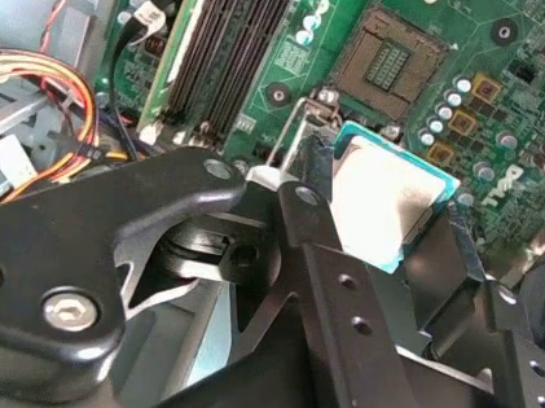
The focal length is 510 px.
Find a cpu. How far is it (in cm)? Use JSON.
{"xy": [392, 201], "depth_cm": 14.9}
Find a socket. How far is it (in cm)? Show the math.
Pixel: (390, 52)
Endpoints: (348, 40), (426, 87)
Size in pixels = sqrt((426 - 348)**2 + (87 - 40)**2) = 91 px
Real size ~ 4.2 cm
Depth = focal length * real size / size in pixels = 510 * 4.2 / 91 = 23.5 cm
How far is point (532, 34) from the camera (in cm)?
22.7
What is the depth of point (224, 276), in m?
0.109
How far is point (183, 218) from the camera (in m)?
0.094
